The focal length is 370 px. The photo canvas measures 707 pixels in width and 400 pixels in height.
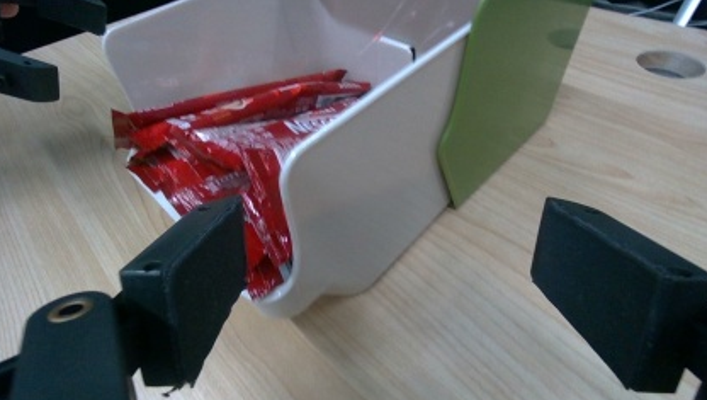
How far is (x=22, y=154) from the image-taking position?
302mm

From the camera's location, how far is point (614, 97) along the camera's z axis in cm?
29.5

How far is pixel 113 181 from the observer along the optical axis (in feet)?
0.884

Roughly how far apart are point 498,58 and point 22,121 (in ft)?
1.333

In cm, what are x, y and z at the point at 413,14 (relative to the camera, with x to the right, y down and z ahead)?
(3.1, -9.6, 19.1)

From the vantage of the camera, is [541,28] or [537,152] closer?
[541,28]

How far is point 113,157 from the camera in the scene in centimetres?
28.9

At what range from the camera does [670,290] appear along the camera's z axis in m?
0.061

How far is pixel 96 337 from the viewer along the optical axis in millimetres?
54

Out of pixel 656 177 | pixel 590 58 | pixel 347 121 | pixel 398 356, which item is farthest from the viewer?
pixel 590 58

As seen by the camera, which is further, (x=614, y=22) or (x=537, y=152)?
(x=614, y=22)

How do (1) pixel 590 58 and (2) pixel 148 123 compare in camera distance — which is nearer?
(2) pixel 148 123

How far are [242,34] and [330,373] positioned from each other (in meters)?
0.185

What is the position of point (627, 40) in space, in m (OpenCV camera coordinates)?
(0.267, -0.156, 0.357)

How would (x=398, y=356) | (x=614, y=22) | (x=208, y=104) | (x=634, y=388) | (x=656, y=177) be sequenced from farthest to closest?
(x=614, y=22) > (x=656, y=177) > (x=208, y=104) > (x=398, y=356) > (x=634, y=388)

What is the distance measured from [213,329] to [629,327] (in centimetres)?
8.1

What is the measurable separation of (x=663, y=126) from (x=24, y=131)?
52.0 centimetres

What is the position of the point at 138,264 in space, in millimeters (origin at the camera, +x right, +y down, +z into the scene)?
(-37, 11, 64)

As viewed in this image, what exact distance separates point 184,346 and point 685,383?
0.195 m

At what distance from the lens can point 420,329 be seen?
17.9cm

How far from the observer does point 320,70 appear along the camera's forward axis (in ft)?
0.843

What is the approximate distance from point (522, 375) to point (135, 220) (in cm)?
24.1

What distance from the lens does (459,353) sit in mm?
170
